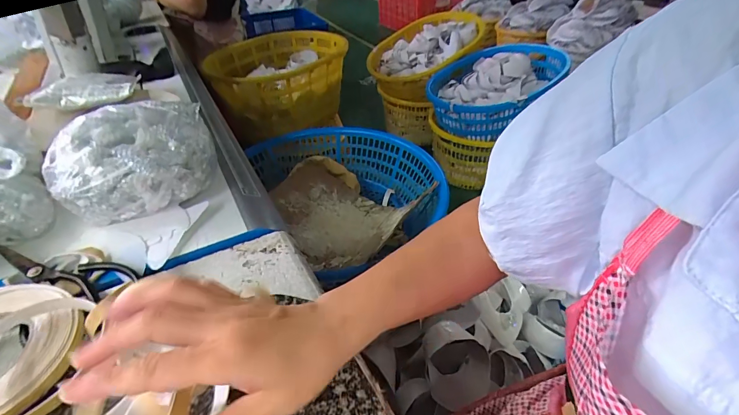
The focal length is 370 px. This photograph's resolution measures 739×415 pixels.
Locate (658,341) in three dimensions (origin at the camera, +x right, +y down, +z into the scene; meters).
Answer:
(0.134, 0.062, 0.169)

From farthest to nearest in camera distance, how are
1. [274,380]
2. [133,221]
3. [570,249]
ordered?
[133,221], [570,249], [274,380]

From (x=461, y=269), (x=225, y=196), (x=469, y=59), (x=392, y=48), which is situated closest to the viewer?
(x=461, y=269)

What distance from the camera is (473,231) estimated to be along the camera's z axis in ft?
1.066

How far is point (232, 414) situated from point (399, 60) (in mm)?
1995

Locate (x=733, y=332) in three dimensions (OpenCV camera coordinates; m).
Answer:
(0.148, 0.051, 0.148)

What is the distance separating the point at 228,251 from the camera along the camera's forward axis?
42.3 cm

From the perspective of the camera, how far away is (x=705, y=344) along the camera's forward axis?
0.154 metres

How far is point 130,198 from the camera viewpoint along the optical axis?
42.2 cm

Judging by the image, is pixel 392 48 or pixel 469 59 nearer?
pixel 469 59

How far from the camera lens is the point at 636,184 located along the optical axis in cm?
17.4

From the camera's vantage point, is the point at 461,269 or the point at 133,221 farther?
the point at 133,221

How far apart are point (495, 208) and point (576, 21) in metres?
2.735

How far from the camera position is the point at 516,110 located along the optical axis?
137.0cm

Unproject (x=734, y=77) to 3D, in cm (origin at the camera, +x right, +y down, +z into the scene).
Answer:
(14.9, -5.3, 14.9)

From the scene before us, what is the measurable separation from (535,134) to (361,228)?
633mm

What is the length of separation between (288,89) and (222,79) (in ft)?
0.753

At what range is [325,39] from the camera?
1735 millimetres

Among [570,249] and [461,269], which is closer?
[570,249]

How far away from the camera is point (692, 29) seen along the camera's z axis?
170mm

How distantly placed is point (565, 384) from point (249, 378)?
1.112 ft

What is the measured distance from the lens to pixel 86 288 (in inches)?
14.36

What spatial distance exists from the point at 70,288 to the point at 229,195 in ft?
0.621
